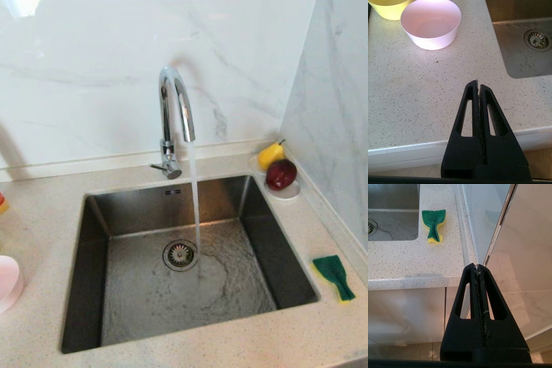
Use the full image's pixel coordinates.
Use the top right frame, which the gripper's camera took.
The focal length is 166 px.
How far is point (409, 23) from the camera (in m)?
0.342
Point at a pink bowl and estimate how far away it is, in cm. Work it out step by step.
Position in the image: (431, 24)
Endpoints: (401, 25), (459, 25)
Size in the image = 459 − 401 = 58 px
Real size ≈ 11.5 cm
Distance from the camera = focal length × real size ÷ size in the image = 166 × 11.5 ÷ 58 = 32.9 cm
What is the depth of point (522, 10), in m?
0.626
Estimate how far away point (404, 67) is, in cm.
33.0
